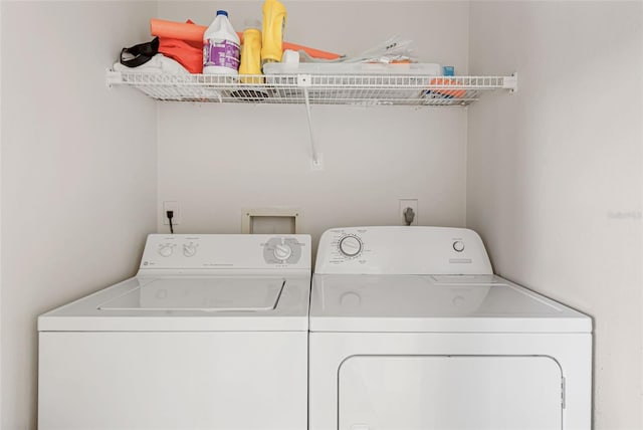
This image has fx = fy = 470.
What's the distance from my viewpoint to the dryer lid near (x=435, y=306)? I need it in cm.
125.7 centimeters.
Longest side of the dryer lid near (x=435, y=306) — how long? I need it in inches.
29.2 inches.
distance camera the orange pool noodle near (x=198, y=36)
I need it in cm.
160.8 centimeters.
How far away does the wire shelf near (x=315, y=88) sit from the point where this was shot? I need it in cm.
165.0 centimeters.
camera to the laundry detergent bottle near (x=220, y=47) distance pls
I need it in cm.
151.4 centimeters.
